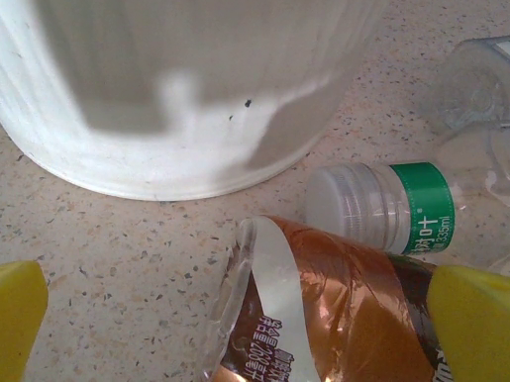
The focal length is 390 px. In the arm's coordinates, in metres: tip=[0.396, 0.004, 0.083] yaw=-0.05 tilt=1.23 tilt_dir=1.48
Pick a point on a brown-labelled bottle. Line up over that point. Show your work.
Brown-labelled bottle: at (339, 303)
Going straight down, the gripper lands at: (230, 303)
Gap right in the picture ≈ 0.028 m
Gap up in the picture ≈ 0.000 m
Picture right, in the arm's axes = (cos(yaw), sin(yaw)) = (cos(-0.05), sin(-0.05)) = (0.999, -0.050)
Picture up, in the arm's axes = (-sin(yaw), cos(yaw)) = (0.050, 0.999)
Move = gap right × picture right + gap up × picture up = 0.028 × (0.999, -0.050) + 0.000 × (0.050, 0.999) = (0.028, -0.001) m
Target = tip + move = (0.396, 0.004) + (0.028, -0.001) = (0.424, 0.003) m
Distance to move = √(0.028² + (-0.001)²) = 0.028 m
Lined up before the move (within 0.02 m)? 0.028 ≥ 0.02, so no
